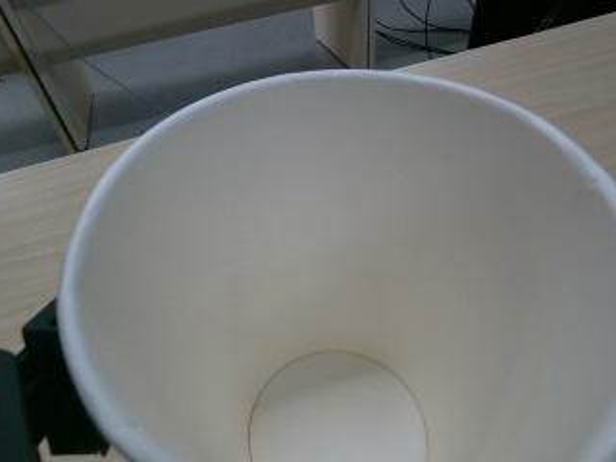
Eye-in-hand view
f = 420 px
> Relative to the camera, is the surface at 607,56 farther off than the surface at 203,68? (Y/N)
N
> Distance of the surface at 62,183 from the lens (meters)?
0.27
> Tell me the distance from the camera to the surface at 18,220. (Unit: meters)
0.24
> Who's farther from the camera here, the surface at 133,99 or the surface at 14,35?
surface at 133,99
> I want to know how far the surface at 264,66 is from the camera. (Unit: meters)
1.94
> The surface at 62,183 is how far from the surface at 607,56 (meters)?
0.42
